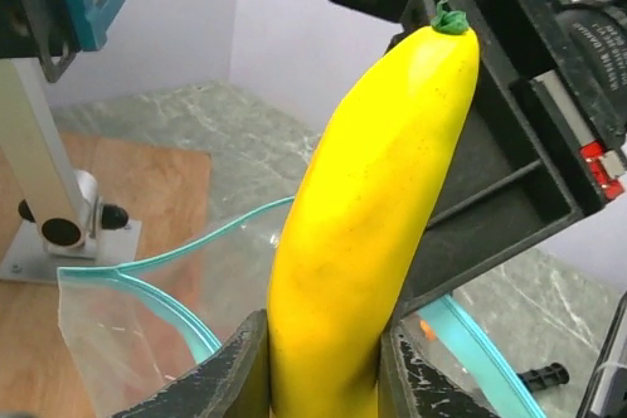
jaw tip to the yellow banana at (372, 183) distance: 5.4 cm.
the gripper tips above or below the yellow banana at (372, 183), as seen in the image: Below.
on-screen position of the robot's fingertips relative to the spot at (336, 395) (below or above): Above.
